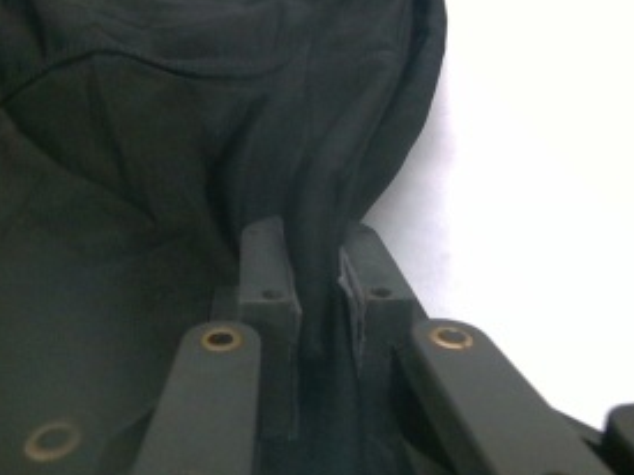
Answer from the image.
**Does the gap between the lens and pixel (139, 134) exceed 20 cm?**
No

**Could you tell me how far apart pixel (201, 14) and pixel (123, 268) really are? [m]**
The actual distance between pixel (201, 14) and pixel (123, 268) is close to 0.093 m.

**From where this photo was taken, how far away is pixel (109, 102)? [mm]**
Looking through the camera, pixel (109, 102) is about 152 mm away.

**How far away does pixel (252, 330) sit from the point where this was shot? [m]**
Pixel (252, 330) has a depth from the camera of 0.071 m.

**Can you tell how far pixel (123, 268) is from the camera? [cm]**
Seen from the camera, pixel (123, 268) lies at a depth of 13.0 cm.

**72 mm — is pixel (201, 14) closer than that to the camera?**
No

